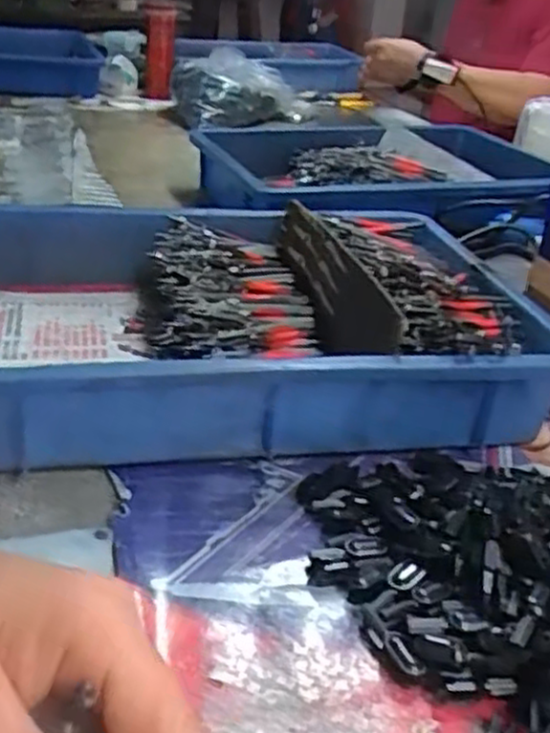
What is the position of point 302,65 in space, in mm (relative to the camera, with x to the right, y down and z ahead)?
(65, -697, 1692)

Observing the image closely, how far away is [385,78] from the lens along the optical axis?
1414mm

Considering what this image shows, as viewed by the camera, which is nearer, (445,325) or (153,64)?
(445,325)

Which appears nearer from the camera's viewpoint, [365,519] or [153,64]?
[365,519]

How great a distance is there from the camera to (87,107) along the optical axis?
4.629 ft

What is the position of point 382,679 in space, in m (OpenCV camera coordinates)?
(0.049, 0.144, 0.362)

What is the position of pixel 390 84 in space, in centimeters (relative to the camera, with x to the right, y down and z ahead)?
(22.6, -55.1, 143.8)

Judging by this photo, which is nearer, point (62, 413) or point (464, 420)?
point (62, 413)

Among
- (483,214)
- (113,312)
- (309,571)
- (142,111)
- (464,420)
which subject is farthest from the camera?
(142,111)

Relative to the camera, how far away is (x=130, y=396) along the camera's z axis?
43.3 centimetres

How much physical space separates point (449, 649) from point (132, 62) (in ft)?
4.682

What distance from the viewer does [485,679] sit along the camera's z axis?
0.357 meters

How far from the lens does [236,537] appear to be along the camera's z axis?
431mm

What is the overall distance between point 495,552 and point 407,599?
0.173 feet

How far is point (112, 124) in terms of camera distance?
4.467ft

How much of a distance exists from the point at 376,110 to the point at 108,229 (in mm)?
915

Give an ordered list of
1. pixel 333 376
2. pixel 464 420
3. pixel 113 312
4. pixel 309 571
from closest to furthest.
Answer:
pixel 309 571 < pixel 333 376 < pixel 464 420 < pixel 113 312

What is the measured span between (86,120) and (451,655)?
1.235 m

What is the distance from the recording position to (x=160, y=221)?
66.2cm

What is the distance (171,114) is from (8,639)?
1310 mm

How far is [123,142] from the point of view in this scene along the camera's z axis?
126.3 centimetres

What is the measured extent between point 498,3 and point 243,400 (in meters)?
1.320

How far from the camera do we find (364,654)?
14.69 inches
